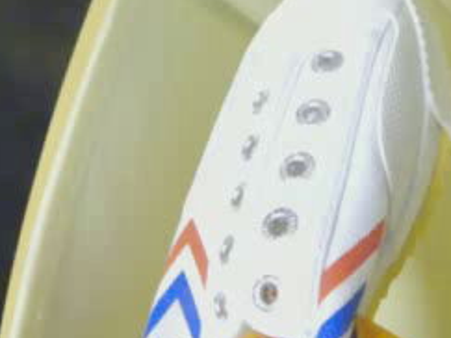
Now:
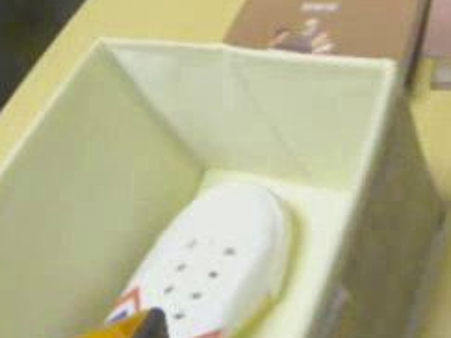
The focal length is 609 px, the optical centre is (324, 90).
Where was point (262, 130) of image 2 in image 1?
out of view
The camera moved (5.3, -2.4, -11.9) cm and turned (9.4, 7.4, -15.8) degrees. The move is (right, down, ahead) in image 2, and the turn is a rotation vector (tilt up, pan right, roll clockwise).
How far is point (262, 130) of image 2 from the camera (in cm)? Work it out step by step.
Same point in image 1: out of view, so can't triangulate
Depth ~ 36.3 cm
